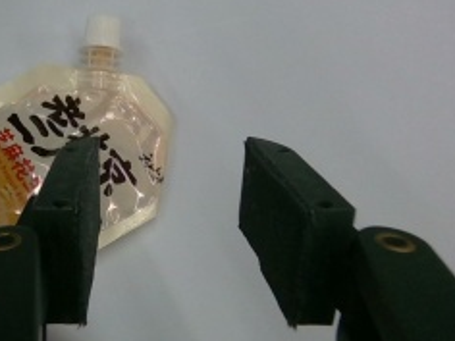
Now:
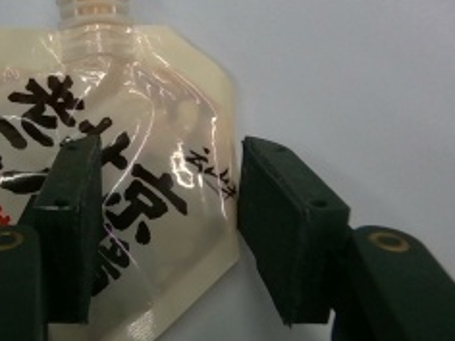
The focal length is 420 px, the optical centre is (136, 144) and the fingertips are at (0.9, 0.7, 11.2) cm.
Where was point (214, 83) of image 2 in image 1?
[162, 117]
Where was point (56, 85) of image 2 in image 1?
[70, 102]
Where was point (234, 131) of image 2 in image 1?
[168, 148]
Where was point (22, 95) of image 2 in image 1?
[49, 104]
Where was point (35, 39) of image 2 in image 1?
[62, 72]
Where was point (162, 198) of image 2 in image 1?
[123, 173]
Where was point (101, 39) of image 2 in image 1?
[102, 80]
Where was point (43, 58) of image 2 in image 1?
[65, 84]
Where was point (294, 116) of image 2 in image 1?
[206, 145]
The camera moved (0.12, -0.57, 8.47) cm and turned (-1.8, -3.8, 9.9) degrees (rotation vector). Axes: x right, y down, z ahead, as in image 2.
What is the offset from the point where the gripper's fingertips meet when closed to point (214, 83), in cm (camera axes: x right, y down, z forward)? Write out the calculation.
In image 1: (162, 117)
Lens distortion: small
Without the rotation = (162, 117) rotated by (1.8, 3.8, -9.9) degrees = (184, 97)
Shift in x = 184 − 214 = -30 px
Pixels from centre = 184 − 136 = 48 px
Depth = (focal length × move right − pixels from centre × move ahead) ÷ shift = (420 × 0.12 − 48 × 8.47) ÷ (-30) = (50.4 − 406.56) ÷ (-30) = -356.16 ÷ (-30) = 11.9 cm
Right of the camera = (x − centre x) × depth ÷ focal length = (214 − 136) × 11.9 ÷ 420 = 2.2 cm
Down from the camera = (y − centre y) × depth ÷ focal length = (83 − 144) × 11.9 ÷ 420 = -1.7 cm
Offset = (right, down, depth) − fingertips = (2.2, -1.7, 11.9) − (0.9, 0.7, 11.2) = (1.3, -2.4, 0.7) cm
Between the fingers? no
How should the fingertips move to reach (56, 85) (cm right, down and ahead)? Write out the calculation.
In image 1: (70, 102)
Lens distortion: small
Without the rotation = (70, 102) rotated by (1.8, 3.8, -9.9) degrees = (91, 99)
Shift in x = 91 − 56 = 35 px
Pixels from centre = 91 − 136 = -45 px
Depth = (focal length × move right − pixels from centre × move ahead) ÷ shift = (420 × 0.12 − (-45) × 8.47) ÷ 35 = (50.4 − (-381.15)) ÷ 35 = 431.55 ÷ 35 = 12.3 cm
Right of the camera = (x − centre x) × depth ÷ focal length = (56 − 136) × 12.3 ÷ 420 = -2.3 cm
Down from the camera = (y − centre y) × depth ÷ focal length = (85 − 144) × 12.3 ÷ 420 = -1.7 cm
Offset = (right, down, depth) − fingertips = (-2.3, -1.7, 12.3) − (0.9, 0.7, 11.2) = (-3.2, -2.4, 1.1) cm
Between the fingers? no
